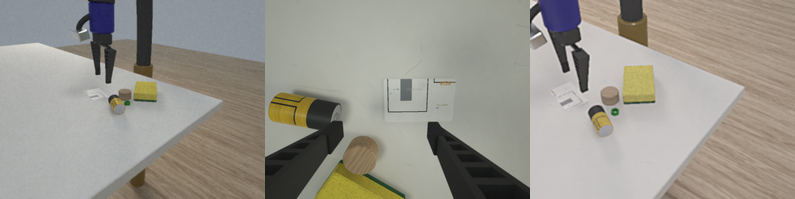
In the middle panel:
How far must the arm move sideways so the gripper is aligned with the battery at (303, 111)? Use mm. Something like 85 mm left.
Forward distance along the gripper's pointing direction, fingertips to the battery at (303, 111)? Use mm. Approximately 29 mm.
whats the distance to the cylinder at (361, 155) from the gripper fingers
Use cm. About 6.9 cm.
